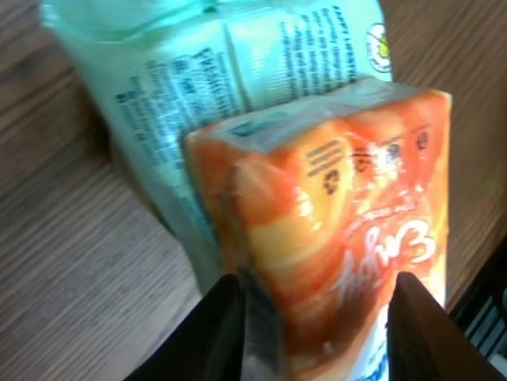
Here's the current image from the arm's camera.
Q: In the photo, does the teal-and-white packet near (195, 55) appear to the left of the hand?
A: Yes
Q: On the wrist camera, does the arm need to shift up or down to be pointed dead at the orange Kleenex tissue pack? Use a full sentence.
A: In the camera picture, the jaws need to travel toward the orange Kleenex tissue pack by going up.
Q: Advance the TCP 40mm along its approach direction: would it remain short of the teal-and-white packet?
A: No
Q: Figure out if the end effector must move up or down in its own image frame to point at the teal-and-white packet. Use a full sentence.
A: Aiming the end effector at the teal-and-white packet requires, in the camera image, a move up.
